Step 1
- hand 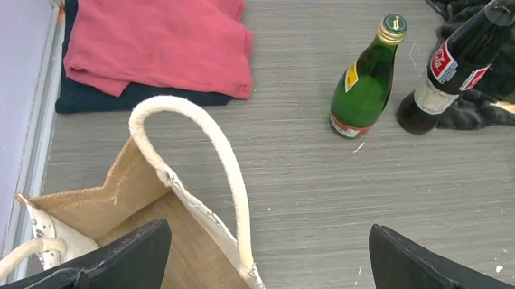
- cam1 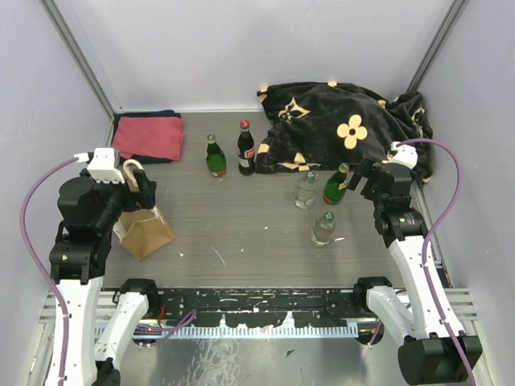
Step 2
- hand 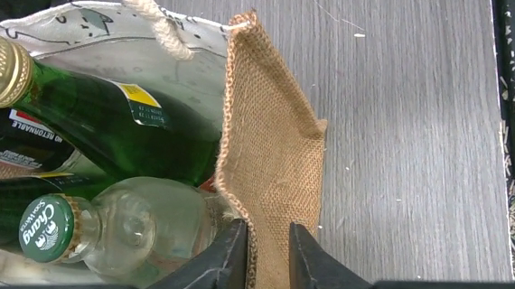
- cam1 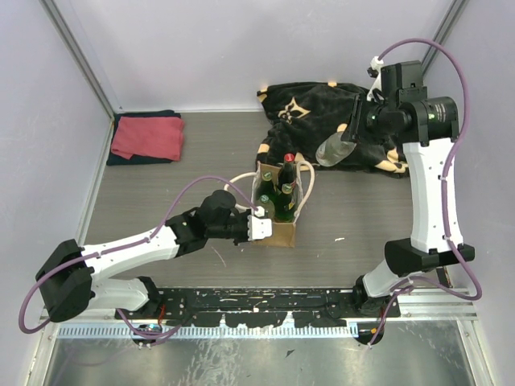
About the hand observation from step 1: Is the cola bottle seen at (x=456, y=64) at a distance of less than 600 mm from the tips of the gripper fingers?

Yes.

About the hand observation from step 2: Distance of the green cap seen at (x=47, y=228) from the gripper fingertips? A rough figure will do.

I'd put it at 86 mm.

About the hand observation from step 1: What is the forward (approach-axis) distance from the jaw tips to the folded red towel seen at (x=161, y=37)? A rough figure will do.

402 mm more.

